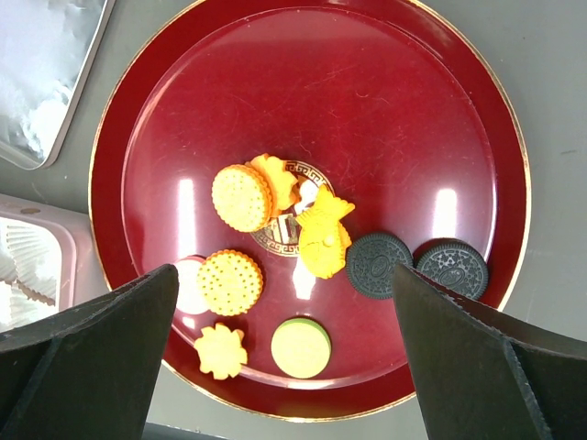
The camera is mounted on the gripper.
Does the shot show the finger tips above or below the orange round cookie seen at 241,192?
Below
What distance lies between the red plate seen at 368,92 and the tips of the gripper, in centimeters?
About 15.3cm
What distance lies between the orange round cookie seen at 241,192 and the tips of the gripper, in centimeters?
About 10.9cm
